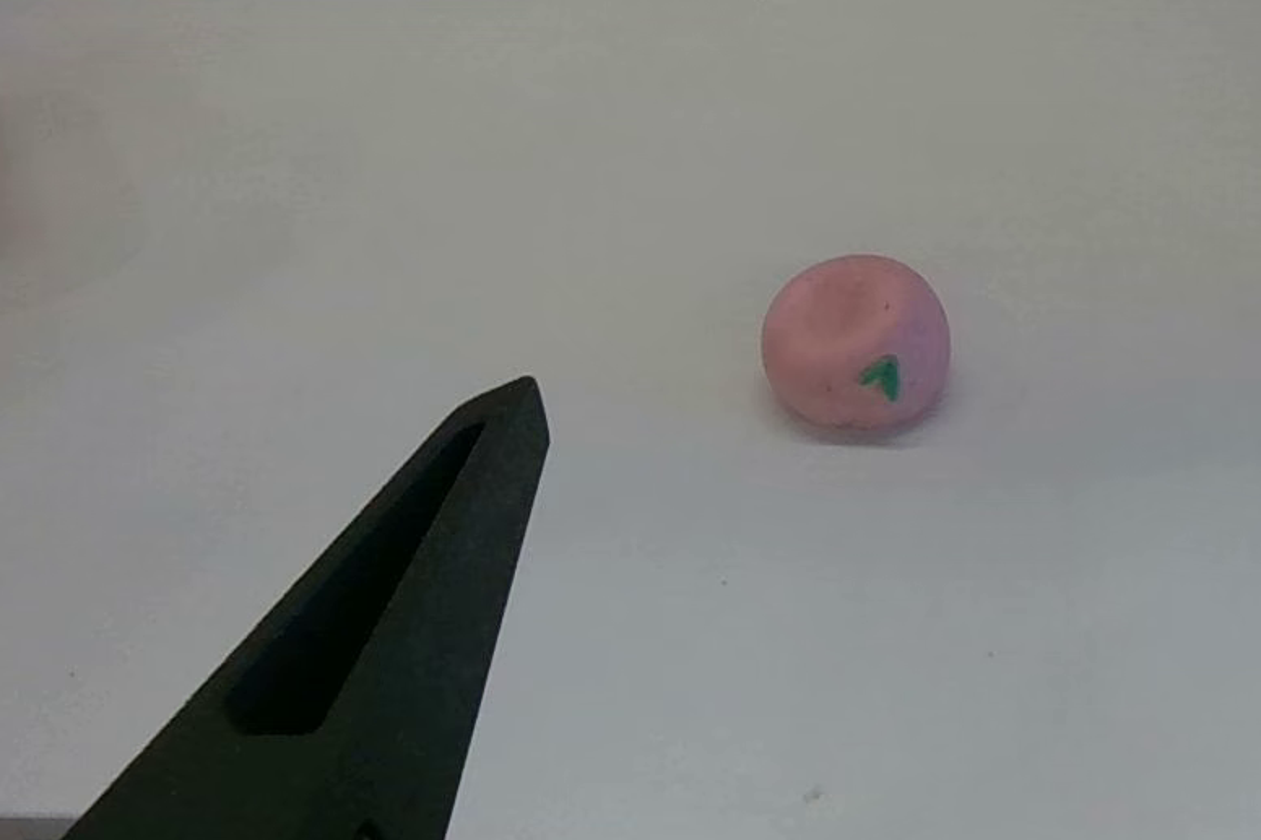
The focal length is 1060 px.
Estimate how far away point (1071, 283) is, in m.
0.451
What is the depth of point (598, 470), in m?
0.380
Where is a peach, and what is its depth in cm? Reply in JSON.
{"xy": [855, 340], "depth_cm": 35.9}
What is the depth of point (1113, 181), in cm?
50.1
